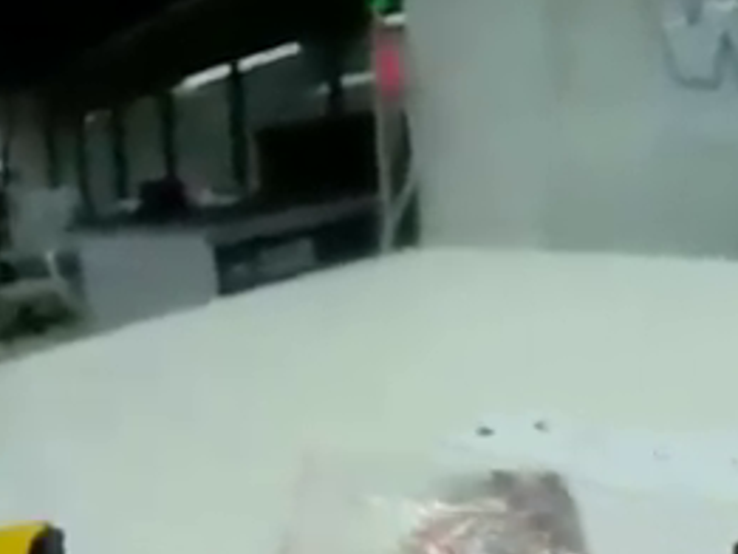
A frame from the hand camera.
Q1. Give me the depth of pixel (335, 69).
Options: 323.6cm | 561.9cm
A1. 323.6cm

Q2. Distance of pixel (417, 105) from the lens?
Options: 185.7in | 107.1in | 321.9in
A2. 107.1in

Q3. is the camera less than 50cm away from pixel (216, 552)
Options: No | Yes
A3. Yes

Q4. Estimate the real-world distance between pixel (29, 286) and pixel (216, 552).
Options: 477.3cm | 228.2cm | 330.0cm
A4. 330.0cm

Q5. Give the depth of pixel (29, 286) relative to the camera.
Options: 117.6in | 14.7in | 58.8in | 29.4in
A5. 117.6in

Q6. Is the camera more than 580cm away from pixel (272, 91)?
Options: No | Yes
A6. No

